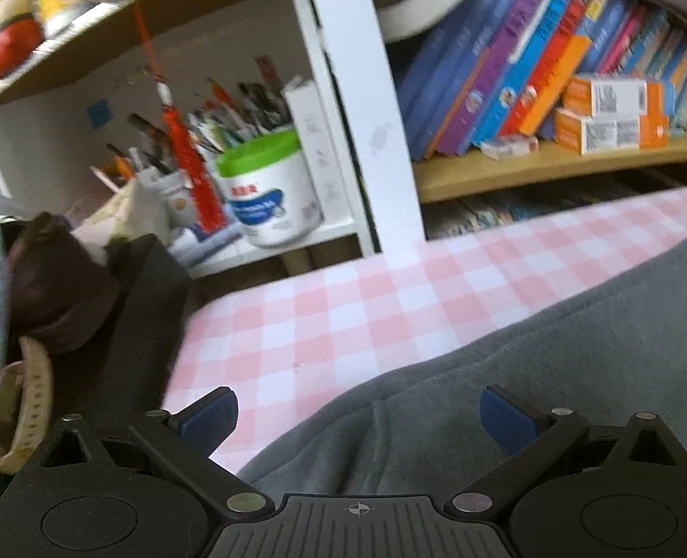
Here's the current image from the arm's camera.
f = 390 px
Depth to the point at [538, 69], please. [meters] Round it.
Looks like 0.32 meters.
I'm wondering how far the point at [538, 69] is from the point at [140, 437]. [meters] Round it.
Roughly 0.43 meters.
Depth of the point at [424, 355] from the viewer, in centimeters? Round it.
Looks like 22 centimeters.
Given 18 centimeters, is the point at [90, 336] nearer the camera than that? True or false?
false
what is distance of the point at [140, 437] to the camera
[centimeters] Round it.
Roughly 8 centimeters from the viewpoint.
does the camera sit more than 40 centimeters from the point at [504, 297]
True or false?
false
